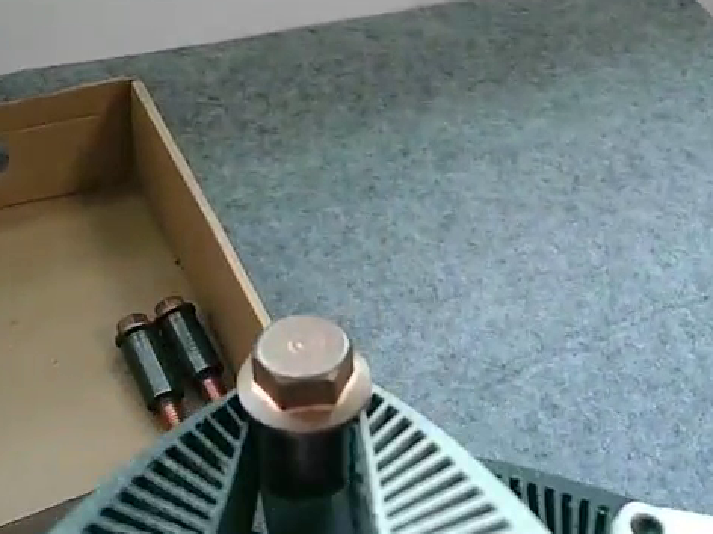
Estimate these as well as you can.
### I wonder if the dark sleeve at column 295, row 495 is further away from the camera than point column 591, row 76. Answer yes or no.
no

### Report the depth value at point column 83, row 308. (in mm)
326 millimeters

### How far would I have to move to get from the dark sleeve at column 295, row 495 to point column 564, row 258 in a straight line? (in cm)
33.5 centimeters

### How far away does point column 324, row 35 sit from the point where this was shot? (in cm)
51.8 centimeters

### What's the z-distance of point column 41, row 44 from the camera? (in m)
0.412 meters

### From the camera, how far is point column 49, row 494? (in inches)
10.6 inches

